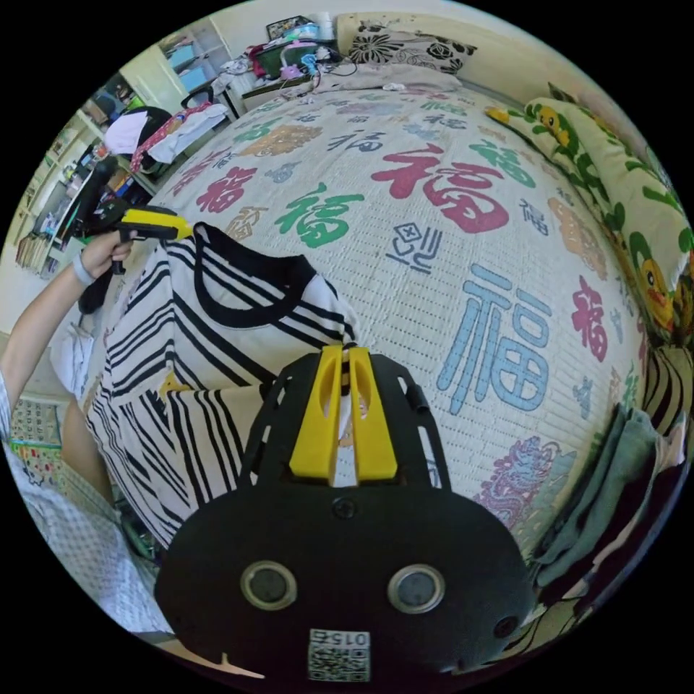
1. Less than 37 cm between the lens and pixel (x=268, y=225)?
Yes.
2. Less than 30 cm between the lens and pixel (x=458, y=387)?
Yes.
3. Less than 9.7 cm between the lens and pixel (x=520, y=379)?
No.
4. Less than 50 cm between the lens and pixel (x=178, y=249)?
Yes.
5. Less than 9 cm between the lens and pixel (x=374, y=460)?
Yes.
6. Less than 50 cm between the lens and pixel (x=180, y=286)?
Yes.
